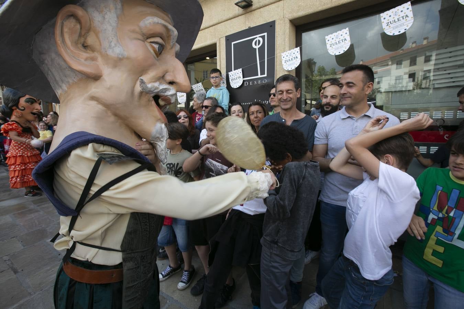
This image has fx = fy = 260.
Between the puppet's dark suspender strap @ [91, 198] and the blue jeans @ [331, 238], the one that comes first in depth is the puppet's dark suspender strap.
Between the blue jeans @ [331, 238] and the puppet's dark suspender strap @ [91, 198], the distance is 1579 millimetres.
